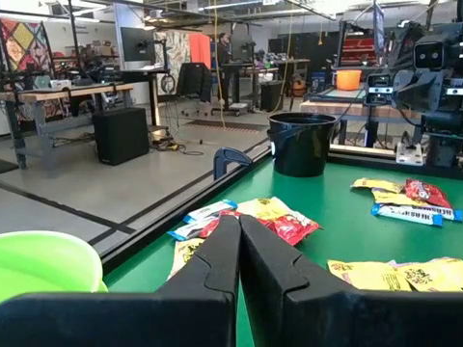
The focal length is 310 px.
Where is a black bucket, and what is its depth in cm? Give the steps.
Location: (301, 131)
Edge pixels: (271, 142), (329, 146)
Apparent size = sqrt((329 - 271)^2 + (146 - 142)^2) = 58 px
Physical size: about 11.8 cm
Depth = focal length * physical size / apparent size = 310 * 11.8 / 58 = 63.1 cm
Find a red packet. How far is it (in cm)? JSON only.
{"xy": [421, 191], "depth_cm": 52.9}
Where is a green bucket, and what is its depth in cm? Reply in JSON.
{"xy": [5, 265], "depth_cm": 25.2}
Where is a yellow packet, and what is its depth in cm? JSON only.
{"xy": [369, 275], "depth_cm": 34.3}
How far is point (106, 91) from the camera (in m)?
3.457
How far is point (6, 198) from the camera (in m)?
2.865
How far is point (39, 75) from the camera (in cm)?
338.4
